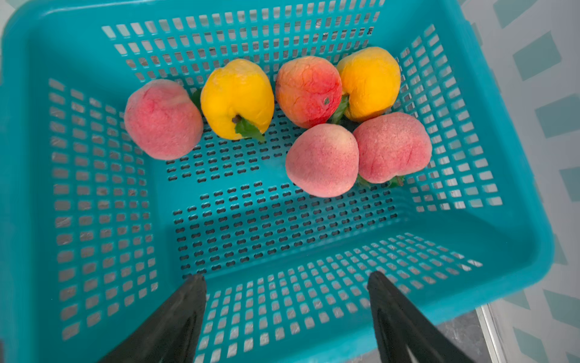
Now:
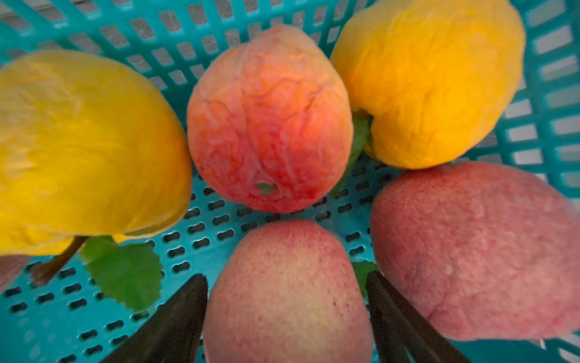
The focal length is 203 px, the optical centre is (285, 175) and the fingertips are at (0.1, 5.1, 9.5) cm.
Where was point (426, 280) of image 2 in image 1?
[368, 149]
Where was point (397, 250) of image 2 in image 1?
[359, 143]
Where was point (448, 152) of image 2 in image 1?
[376, 102]
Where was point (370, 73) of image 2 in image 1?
[347, 74]
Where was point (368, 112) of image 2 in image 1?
[347, 92]
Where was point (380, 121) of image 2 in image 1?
[351, 94]
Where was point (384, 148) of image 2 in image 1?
[353, 106]
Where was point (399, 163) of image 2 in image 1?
[359, 112]
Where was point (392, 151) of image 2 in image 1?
[356, 105]
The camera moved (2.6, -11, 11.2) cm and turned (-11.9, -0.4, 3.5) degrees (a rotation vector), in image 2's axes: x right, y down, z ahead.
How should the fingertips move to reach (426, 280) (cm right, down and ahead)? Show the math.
Same point in image 1: (368, 149)
Lens distortion: small
Without the rotation = (368, 149) rotated by (11.9, 0.4, -3.5) degrees = (371, 99)
Shift in y = 99 − 280 = -181 px
Pixels from centre = 99 − 175 = -76 px
Depth = (focal length × move down − pixels from centre × move ahead) ÷ shift = (203 × (-11) − (-76) × 11.2) ÷ (-181) = (-2233 − (-851.2)) ÷ (-181) = -1381.8 ÷ (-181) = 7.6 cm
Right of the camera ≈ 5.3 cm
Down from the camera ≈ 3.7 cm
From the fingertips = (right, down, depth) − fingertips = (5.3, 3.7, 7.6) − (0.1, 5.1, 9.5) = (5.2, -1.4, -1.9) cm
Would the fingertips close on that exact spot? no
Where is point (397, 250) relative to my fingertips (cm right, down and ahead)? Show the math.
Same point in image 1: (359, 143)
Lens distortion: small
Without the rotation = (359, 143) rotated by (11.9, 0.4, -3.5) degrees = (362, 93)
Shift in y = 93 − 250 = -157 px
Pixels from centre = 93 − 175 = -82 px
Depth = (focal length × move down − pixels from centre × move ahead) ÷ shift = (203 × (-11) − (-82) × 11.2) ÷ (-157) = (-2233 − (-918.4)) ÷ (-157) = -1314.6 ÷ (-157) = 8.4 cm
Right of the camera ≈ 4.6 cm
Down from the camera ≈ 2.9 cm
From the fingertips = (right, down, depth) − fingertips = (4.6, 2.9, 8.4) − (0.1, 5.1, 9.5) = (4.5, -2.2, -1.1) cm
Would the fingertips close on that exact spot? no
